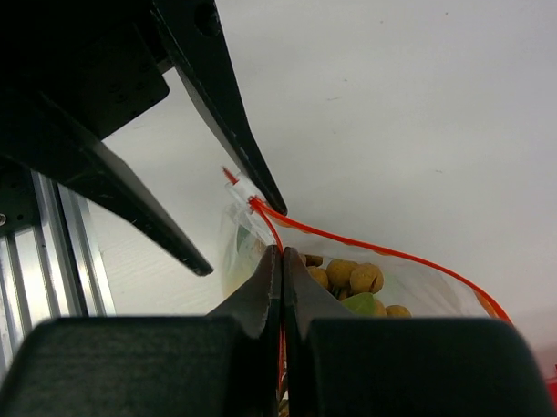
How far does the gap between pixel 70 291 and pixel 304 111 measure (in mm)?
330

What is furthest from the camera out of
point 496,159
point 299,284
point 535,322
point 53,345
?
point 496,159

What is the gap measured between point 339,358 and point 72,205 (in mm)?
443

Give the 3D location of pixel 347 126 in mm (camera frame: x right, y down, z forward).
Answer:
(84, -100, 429)

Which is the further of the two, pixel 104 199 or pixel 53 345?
pixel 104 199

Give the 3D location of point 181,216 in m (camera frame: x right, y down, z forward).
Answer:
(-0.107, 0.009, 0.399)

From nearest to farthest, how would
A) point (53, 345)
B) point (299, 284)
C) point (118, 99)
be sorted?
point (53, 345)
point (299, 284)
point (118, 99)

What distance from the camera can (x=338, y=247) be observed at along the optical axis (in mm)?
389

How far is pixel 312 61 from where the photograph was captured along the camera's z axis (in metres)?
0.455

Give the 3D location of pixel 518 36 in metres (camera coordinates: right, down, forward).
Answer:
(0.321, -0.230, 0.465)

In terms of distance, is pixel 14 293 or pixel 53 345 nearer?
pixel 53 345

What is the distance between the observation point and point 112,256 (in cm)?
38.8

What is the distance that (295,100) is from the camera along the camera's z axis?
0.439m

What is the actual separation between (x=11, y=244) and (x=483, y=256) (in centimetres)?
51.8

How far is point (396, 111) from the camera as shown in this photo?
17.11 inches

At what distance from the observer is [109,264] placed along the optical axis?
1.264 feet

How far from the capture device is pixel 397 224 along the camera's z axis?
39.5 centimetres

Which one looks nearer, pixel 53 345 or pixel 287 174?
pixel 53 345

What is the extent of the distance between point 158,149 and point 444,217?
0.339 m

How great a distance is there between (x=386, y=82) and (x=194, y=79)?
15.20 inches

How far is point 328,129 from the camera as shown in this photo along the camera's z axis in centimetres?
42.8

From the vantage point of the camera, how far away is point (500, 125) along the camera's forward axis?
429mm

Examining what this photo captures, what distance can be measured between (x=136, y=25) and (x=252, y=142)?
0.188ft
